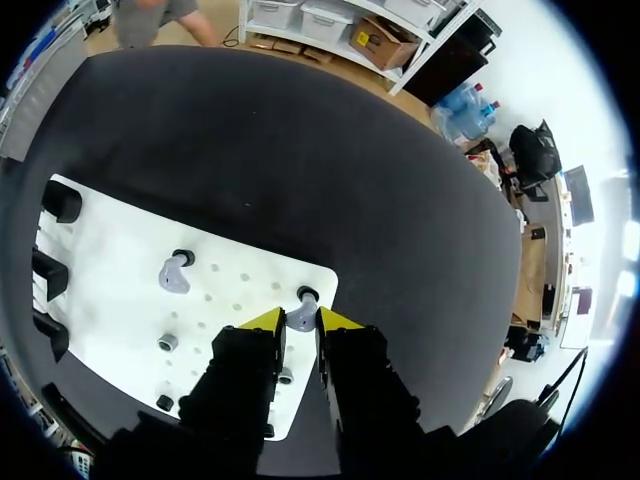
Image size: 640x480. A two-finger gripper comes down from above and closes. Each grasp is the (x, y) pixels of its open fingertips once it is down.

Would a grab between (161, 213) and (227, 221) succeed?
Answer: No

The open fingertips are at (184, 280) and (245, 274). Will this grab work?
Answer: No

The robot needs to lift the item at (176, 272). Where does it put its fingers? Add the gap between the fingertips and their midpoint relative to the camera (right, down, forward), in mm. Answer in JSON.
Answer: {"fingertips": [[158, 269], [214, 268]], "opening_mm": 37, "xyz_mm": [-72, 21, 108]}

